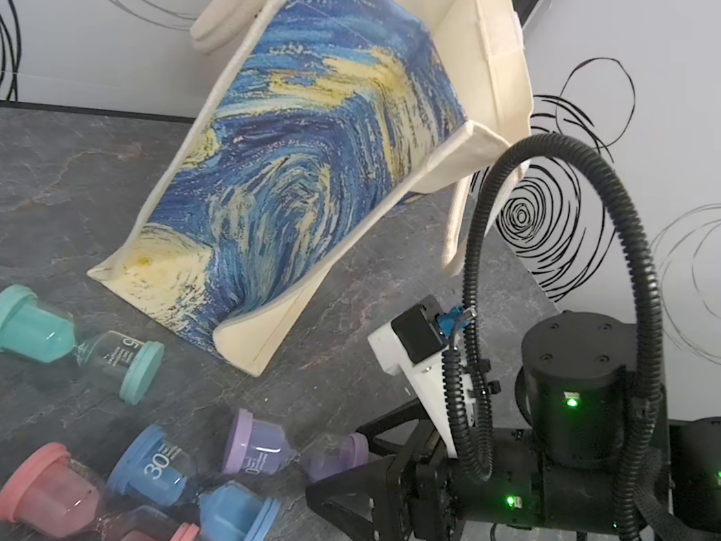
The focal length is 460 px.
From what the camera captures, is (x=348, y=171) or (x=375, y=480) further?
(x=348, y=171)

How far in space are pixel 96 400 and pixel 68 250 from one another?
0.134 meters

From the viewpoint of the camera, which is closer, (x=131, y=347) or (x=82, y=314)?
(x=131, y=347)

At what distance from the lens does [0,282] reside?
368 millimetres

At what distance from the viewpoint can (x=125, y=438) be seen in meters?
0.332

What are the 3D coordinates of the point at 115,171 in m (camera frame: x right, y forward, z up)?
(-0.238, 0.487, 0.090)

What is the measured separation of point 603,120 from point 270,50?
1.895 feet

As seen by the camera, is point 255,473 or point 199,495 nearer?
point 199,495

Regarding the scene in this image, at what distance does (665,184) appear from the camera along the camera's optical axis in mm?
599

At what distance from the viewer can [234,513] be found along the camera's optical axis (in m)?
0.296

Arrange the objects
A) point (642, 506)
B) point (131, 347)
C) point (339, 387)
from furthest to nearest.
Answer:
point (339, 387)
point (131, 347)
point (642, 506)

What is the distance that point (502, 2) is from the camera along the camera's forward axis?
41.4cm

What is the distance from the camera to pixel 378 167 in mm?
282

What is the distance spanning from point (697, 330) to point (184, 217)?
636mm

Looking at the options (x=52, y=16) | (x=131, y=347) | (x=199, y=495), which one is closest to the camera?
(x=199, y=495)

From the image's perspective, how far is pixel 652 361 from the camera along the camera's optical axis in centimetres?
18.2

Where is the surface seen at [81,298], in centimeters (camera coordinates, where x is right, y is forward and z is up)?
(-21.8, 38.6, -2.2)

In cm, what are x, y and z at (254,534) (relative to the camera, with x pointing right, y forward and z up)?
(-6.5, 28.5, -15.5)

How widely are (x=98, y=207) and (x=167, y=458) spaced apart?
251 millimetres

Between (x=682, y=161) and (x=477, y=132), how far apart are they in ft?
1.654

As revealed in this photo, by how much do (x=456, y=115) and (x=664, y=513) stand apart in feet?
0.707

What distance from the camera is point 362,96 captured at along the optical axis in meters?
0.292

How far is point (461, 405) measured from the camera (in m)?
0.252
